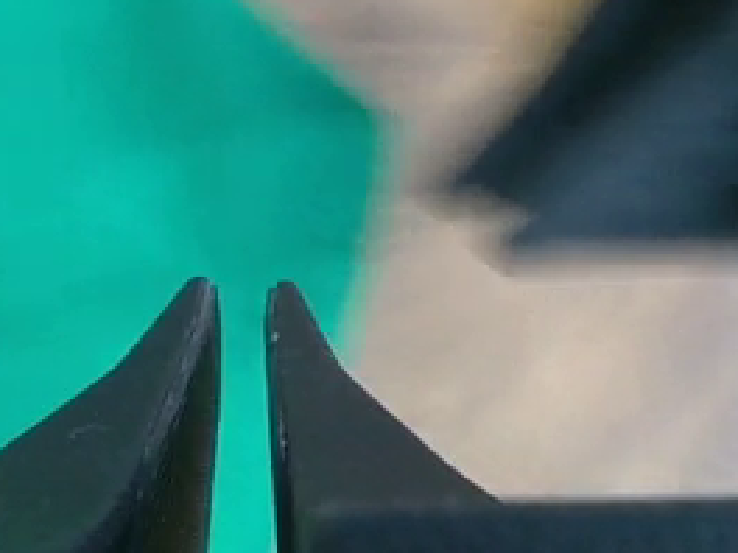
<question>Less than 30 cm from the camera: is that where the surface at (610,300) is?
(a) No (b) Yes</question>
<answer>(a)</answer>
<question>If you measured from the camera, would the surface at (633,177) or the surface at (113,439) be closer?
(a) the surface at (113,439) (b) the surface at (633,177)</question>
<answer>(a)</answer>
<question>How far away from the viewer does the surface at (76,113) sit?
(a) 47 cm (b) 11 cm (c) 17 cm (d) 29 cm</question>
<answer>(d)</answer>
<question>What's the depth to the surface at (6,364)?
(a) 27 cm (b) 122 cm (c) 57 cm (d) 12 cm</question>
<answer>(a)</answer>
